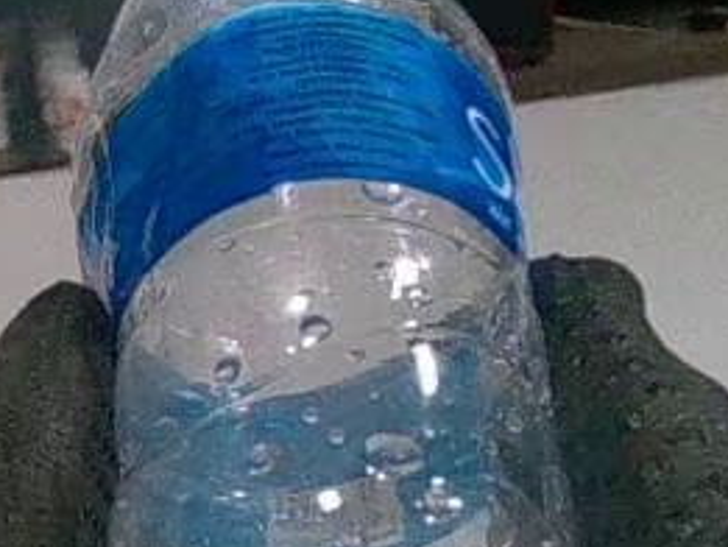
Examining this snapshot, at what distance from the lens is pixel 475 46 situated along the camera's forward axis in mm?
110

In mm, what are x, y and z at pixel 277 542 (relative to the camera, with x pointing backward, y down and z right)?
(-73, 17, -6)

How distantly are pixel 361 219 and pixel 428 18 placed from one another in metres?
0.027

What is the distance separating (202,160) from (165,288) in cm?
1.1

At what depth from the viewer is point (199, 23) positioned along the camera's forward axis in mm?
100

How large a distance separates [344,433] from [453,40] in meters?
0.043

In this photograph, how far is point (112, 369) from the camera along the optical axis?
88 millimetres

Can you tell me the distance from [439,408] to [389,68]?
31 millimetres

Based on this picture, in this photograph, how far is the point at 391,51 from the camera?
96 millimetres

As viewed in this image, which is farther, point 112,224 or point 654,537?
point 112,224

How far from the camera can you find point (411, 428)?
0.077 metres

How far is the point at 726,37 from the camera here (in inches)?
51.74

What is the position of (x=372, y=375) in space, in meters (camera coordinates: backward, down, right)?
(-0.079, 0.007, 0.000)

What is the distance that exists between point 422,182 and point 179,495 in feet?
0.098

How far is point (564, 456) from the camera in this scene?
0.266 ft

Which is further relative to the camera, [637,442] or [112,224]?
[112,224]

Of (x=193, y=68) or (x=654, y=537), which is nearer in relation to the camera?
(x=654, y=537)

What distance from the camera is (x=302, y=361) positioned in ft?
0.261

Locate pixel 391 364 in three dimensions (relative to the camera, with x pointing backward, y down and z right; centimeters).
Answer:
(-7.9, 0.6, 0.2)

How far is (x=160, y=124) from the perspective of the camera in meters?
0.096
